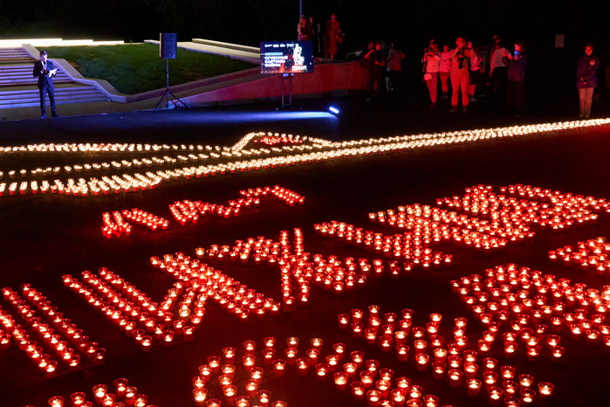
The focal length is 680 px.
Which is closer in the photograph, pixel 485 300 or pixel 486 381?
pixel 486 381

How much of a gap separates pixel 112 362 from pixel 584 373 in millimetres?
2747

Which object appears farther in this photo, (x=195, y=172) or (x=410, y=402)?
(x=195, y=172)

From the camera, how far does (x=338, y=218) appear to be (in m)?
7.19

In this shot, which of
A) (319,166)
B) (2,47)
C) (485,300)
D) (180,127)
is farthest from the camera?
(2,47)

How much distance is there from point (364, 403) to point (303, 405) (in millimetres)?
329

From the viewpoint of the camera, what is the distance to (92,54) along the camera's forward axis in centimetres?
2556

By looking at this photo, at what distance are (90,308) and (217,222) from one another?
7.91 feet

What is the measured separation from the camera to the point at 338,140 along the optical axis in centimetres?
1260

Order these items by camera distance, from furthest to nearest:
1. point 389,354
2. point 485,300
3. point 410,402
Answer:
point 485,300
point 389,354
point 410,402

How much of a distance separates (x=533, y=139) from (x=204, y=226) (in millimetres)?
7431

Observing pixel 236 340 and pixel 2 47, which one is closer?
pixel 236 340

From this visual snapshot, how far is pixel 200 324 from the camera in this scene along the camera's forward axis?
4569 millimetres

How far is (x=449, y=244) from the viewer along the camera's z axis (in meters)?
6.36

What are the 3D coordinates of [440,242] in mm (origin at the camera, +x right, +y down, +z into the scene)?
(1250, 363, 6418)

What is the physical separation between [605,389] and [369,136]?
9.55 meters

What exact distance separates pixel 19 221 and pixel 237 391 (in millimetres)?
4534

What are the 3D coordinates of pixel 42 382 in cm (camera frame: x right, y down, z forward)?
(-150, 102, 377)

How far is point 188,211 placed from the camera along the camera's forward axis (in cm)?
745

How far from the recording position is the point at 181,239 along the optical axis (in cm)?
648

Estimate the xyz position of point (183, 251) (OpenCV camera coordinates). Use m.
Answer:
(-1.10, 0.43, 6.13)

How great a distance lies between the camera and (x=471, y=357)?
157 inches

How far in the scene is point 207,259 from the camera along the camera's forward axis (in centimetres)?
588
